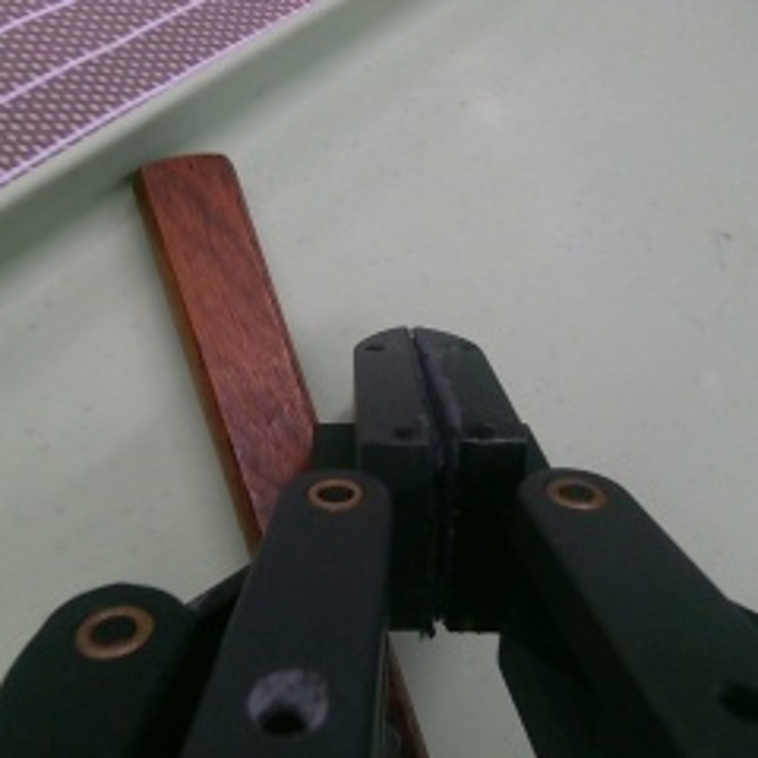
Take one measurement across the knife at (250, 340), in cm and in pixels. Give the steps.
Real size ≈ 1.5 cm
Opposite edges: (192, 359), (285, 329)
Apparent size = sqrt((285 - 192)^2 + (359 - 329)^2) = 98 px
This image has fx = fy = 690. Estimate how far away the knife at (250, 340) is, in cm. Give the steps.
Depth = focal length * real size / apparent size = 690 * 1.5 / 98 = 10.6 cm
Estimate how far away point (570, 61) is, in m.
0.161
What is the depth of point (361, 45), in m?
0.141
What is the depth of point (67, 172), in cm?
10.3
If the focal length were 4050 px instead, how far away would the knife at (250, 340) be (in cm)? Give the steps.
Depth = focal length * real size / apparent size = 4050 * 1.5 / 98 = 62.0 cm
